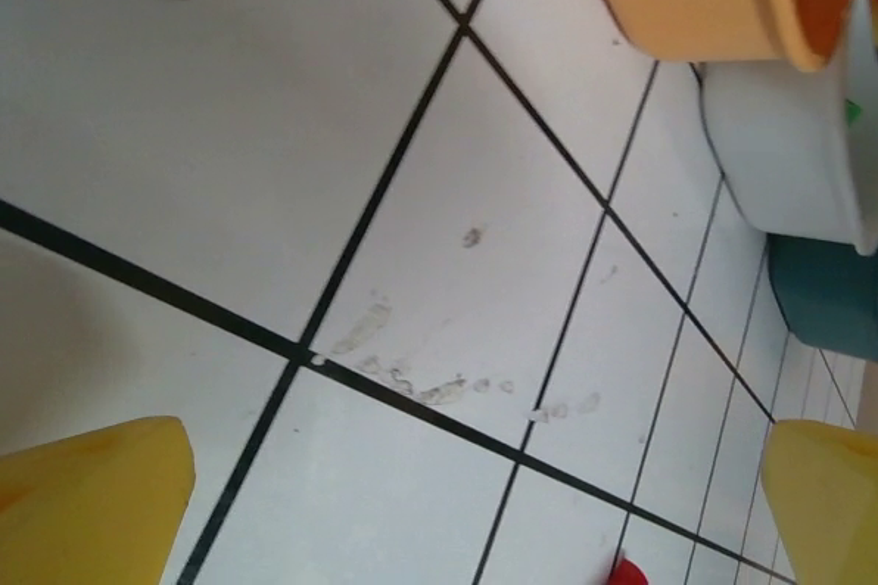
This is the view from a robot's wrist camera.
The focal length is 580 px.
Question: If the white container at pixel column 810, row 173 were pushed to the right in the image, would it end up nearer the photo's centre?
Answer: no

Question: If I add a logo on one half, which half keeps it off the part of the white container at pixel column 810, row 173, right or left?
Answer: left

